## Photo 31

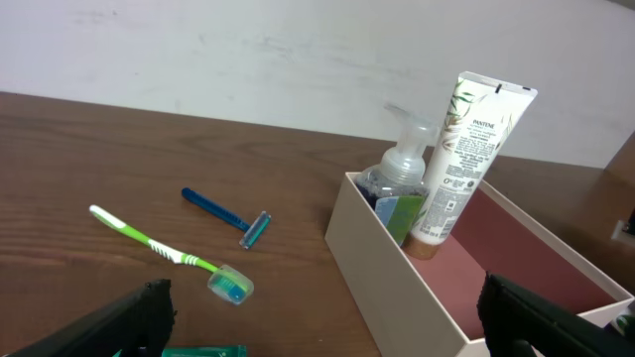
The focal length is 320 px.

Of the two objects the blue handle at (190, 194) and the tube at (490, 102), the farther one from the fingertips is the blue handle.
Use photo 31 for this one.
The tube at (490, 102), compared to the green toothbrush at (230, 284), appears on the right side in the image.
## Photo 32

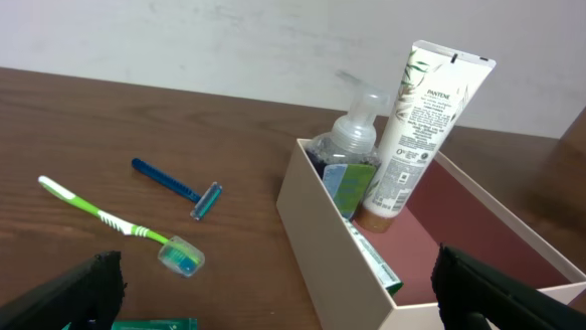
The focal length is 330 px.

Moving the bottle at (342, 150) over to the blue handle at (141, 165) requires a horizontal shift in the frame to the left.
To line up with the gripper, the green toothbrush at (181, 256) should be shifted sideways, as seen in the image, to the right.
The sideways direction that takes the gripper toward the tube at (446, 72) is right.
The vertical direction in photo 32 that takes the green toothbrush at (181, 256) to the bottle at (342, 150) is up.
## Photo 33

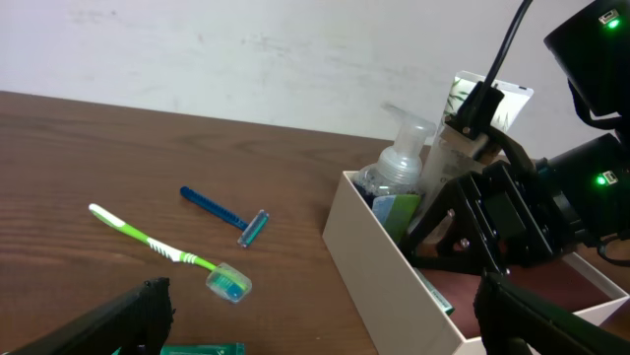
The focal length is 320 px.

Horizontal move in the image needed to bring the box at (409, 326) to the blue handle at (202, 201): left.
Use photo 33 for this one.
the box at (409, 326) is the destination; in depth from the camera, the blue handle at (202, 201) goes closer
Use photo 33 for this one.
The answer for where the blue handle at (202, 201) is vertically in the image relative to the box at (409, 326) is up.
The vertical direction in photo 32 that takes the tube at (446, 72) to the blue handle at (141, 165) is down.
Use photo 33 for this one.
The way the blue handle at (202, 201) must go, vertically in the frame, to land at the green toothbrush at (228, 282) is down.
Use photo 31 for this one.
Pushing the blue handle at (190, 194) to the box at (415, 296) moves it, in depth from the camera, closer
